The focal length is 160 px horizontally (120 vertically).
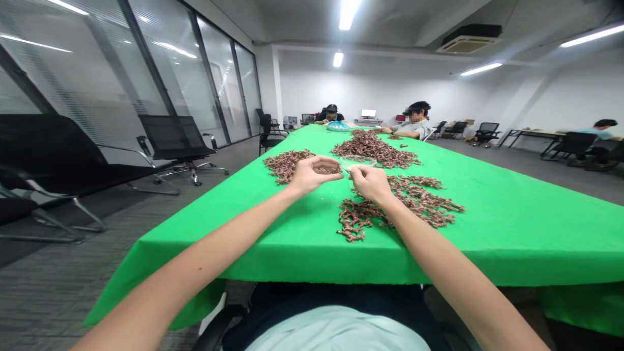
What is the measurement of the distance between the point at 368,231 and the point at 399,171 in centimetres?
44.5

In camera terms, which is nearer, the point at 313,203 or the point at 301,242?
the point at 301,242

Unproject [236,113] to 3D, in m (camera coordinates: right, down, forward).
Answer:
(-2.663, -2.939, 6.016)

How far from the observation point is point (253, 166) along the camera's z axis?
64.8 cm

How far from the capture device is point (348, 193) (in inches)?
18.08

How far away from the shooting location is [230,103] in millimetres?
6049

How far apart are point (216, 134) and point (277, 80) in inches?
98.77

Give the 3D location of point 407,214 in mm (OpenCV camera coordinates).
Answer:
(173, 94, 276)

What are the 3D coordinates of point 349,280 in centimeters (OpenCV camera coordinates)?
(8.1, 29.9, 33.9)

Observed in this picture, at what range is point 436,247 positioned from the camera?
23.0cm

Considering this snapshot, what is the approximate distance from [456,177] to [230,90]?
732.5cm

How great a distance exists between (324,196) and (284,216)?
133 mm

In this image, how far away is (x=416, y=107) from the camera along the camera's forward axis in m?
1.730

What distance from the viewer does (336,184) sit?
0.520 metres

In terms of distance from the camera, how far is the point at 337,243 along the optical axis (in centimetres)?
29.1

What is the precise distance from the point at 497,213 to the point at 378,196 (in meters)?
0.328

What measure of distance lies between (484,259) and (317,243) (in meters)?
0.316

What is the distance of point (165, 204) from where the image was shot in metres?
1.603

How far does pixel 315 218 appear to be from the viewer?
348 mm
